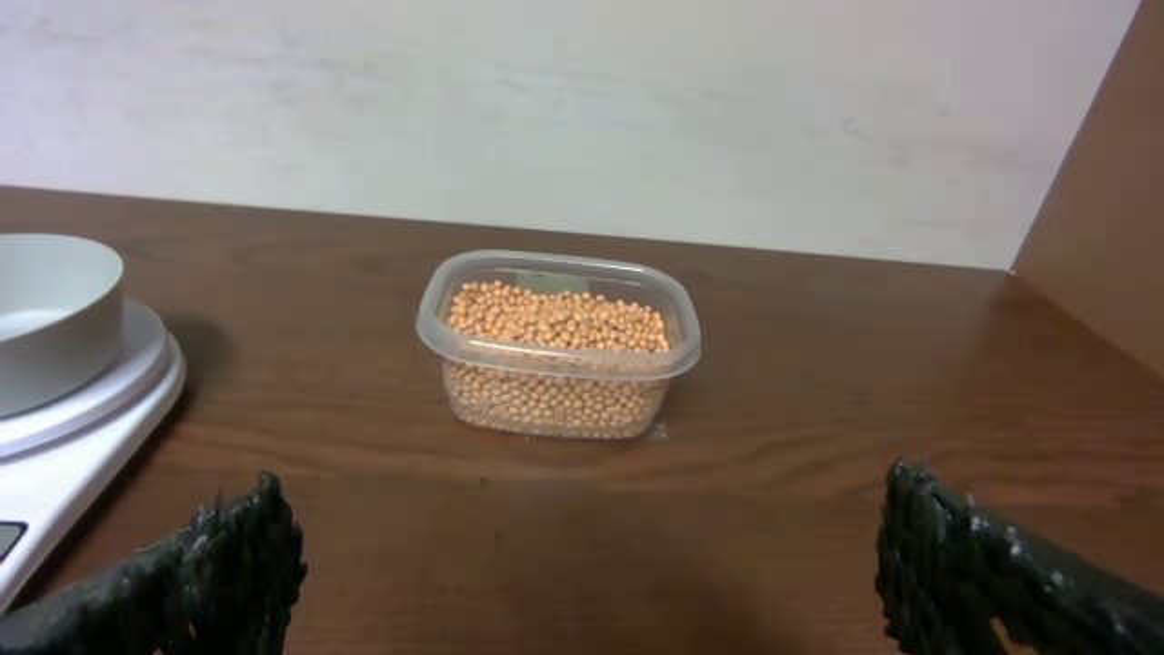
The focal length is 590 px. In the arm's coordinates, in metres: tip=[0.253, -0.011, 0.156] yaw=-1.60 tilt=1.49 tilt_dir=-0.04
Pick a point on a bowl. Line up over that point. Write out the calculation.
Bowl: pixel (59, 270)
Where the gripper would land: below the image
Gap right in the image ≈ -0.277 m
Gap up in the image ≈ 0.225 m
Image right, in the arm's axes = (cos(yaw), sin(yaw)) = (cos(-1.60), sin(-1.60)) = (-0.029, -1.000)
Image up, in the arm's axes = (-sin(yaw), cos(yaw)) = (1.000, -0.029)
Move = gap right * image right + gap up * image up = -0.277 * (-0.029, -1.000) + 0.225 * (1.000, -0.029) = (0.233, 0.270) m
Target = tip + move = (0.253, -0.011) + (0.233, 0.270) = (0.486, 0.259) m
Distance to move = sqrt(0.233^2 + 0.270^2) = 0.357 m
Lined up already (within 0.02 m)? 0.357 >= 0.02, so no
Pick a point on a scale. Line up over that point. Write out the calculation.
Scale: pixel (70, 439)
Where the gripper would land: below the image
Gap right in the image ≈ -0.232 m
Gap up in the image ≈ 0.150 m
Image right, in the arm's axes = (cos(yaw), sin(yaw)) = (cos(-1.60), sin(-1.60)) = (-0.029, -1.000)
Image up, in the arm's axes = (-sin(yaw), cos(yaw)) = (1.000, -0.029)
Move = gap right * image right + gap up * image up = -0.232 * (-0.029, -1.000) + 0.150 * (1.000, -0.029) = (0.157, 0.228) m
Target = tip + move = (0.253, -0.011) + (0.157, 0.228) = (0.410, 0.217) m
Distance to move = sqrt(0.157^2 + 0.228^2) = 0.277 m
Lined up already (within 0.02 m)? 0.277 >= 0.02, so no
